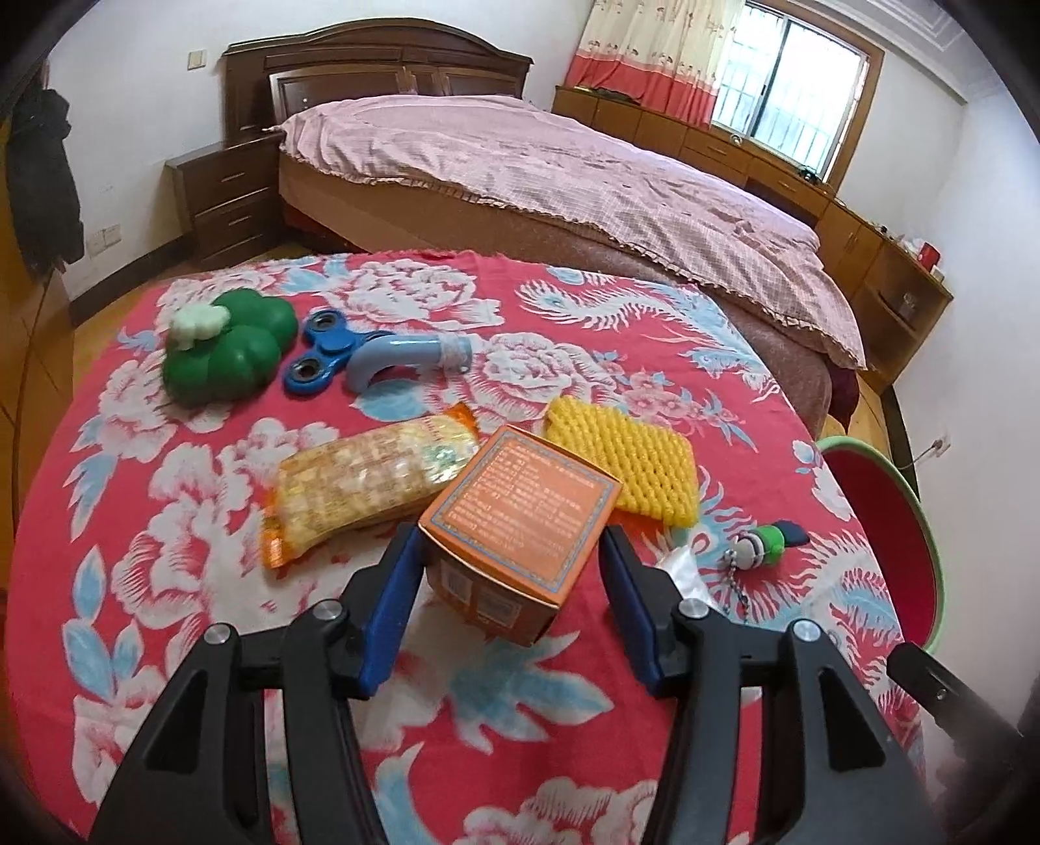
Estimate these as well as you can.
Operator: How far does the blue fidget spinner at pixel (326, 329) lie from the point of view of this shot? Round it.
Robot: 22cm from the camera.
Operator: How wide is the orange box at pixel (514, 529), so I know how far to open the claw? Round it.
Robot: Looks like 4cm.
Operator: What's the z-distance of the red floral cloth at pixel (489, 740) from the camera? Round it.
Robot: I'd say 11cm.
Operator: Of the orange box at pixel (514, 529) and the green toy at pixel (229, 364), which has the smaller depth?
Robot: Pretty sure it's the orange box.
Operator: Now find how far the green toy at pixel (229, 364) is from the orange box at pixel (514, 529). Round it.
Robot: About 18cm apart.
